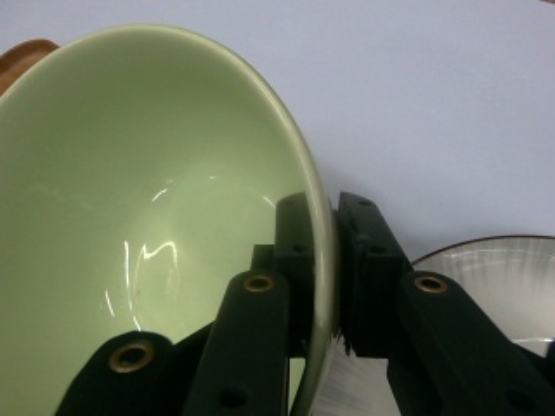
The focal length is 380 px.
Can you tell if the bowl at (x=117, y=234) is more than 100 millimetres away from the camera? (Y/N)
Y
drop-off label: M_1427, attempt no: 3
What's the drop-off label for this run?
M_1427
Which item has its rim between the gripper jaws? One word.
bowl
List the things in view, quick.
green bowl, greyish-white dish, brown object, black gripper
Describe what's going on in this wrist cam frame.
A black gripper has its two jaws on either side of the rim of a glossy light green bowl. A greyish-white dish with a dark rim is at the lower right, and part of a brown object shows at the upper left. Everything is on a plain pale surface.
